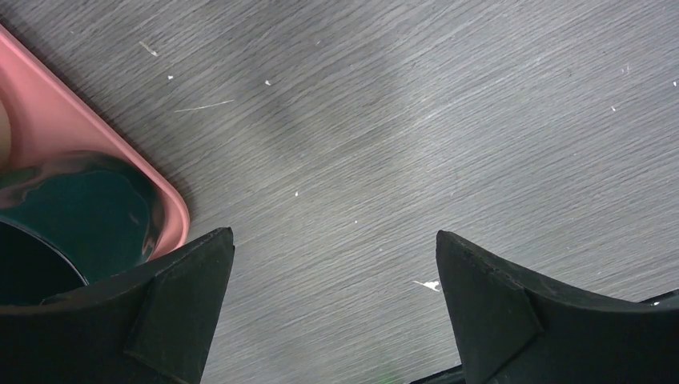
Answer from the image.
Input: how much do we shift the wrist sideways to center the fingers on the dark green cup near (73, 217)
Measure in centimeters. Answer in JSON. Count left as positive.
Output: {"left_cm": 12}
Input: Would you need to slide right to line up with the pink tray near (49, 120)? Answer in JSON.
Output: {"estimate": false}
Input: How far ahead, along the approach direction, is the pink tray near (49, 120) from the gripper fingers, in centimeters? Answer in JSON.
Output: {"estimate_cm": 8}
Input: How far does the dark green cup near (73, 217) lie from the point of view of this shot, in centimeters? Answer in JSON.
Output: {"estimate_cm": 16}
